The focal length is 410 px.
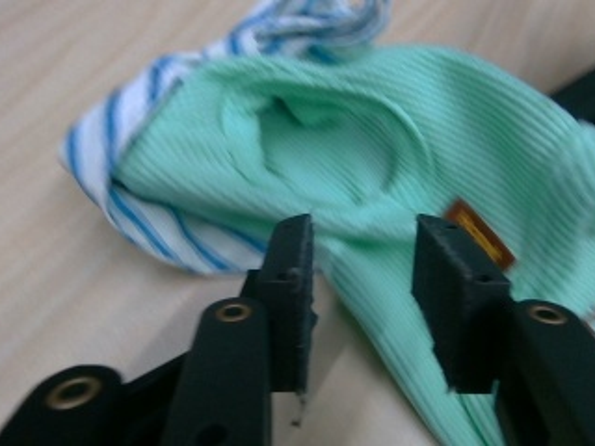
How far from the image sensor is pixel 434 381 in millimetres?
124

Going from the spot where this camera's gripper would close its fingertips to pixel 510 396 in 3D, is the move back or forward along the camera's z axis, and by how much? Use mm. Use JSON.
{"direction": "back", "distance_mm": 45}

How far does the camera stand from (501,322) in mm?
72

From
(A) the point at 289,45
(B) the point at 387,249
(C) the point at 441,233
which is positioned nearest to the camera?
(C) the point at 441,233

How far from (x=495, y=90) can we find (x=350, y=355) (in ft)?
0.318

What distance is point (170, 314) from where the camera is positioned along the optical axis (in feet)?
0.445

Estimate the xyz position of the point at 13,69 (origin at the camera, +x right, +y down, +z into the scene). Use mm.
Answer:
(-118, -64, 178)

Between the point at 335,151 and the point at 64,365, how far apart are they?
114 mm

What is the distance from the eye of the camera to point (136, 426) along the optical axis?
0.063 m

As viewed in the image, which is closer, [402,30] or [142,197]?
[142,197]

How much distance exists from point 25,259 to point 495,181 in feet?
0.537

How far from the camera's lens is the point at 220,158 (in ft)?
0.448

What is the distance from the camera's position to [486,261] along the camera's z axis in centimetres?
7.8

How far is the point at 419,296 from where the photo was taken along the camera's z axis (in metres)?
0.095

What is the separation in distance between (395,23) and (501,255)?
13.8cm

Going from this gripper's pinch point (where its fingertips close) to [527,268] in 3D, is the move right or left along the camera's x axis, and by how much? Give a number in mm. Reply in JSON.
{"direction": "right", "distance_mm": 58}

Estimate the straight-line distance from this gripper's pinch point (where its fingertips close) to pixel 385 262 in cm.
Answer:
1.4

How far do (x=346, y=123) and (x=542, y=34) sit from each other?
0.143 meters

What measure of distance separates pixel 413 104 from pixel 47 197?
0.136 meters

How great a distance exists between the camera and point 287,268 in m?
0.078

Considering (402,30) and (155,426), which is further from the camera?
(402,30)

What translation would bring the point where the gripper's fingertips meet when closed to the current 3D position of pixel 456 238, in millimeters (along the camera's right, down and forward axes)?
(16, -4, -26)

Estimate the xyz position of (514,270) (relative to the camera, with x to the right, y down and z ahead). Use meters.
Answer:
(0.073, 0.016, 0.130)

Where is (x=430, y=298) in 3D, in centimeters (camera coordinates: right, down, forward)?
(3.0, 1.7, 8.8)

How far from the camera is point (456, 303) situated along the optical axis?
0.247 feet

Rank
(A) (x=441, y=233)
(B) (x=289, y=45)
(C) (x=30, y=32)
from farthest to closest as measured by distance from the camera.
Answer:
(C) (x=30, y=32)
(B) (x=289, y=45)
(A) (x=441, y=233)

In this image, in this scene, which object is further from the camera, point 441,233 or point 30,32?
point 30,32
